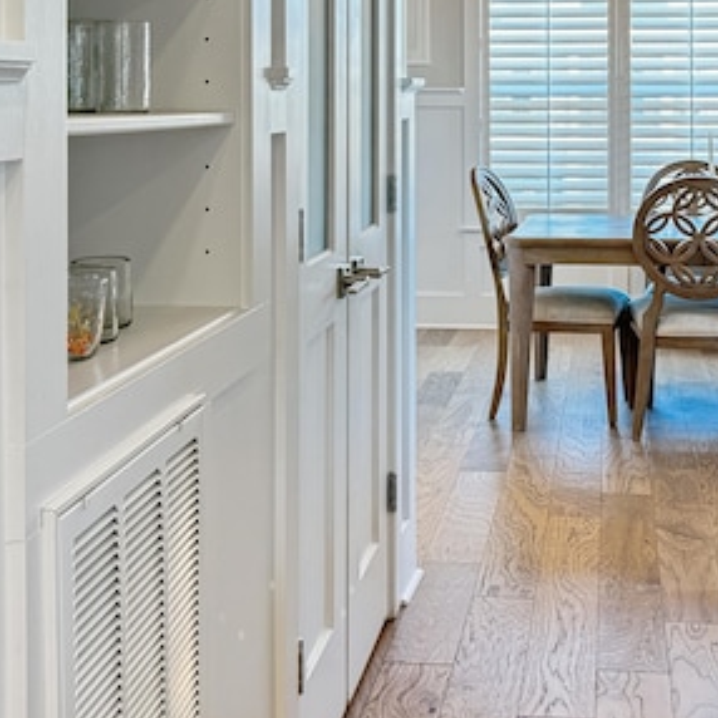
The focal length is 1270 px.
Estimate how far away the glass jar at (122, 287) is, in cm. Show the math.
Opposite edges: (78, 257), (131, 325)
Physical size ≈ 10.9 cm
Size in the image = √((131 − 78)² + (325 − 257)²) = 86 px
Depth = focal length × physical size ÷ size in the image = 1270 × 10.9 ÷ 86 = 161.0 cm
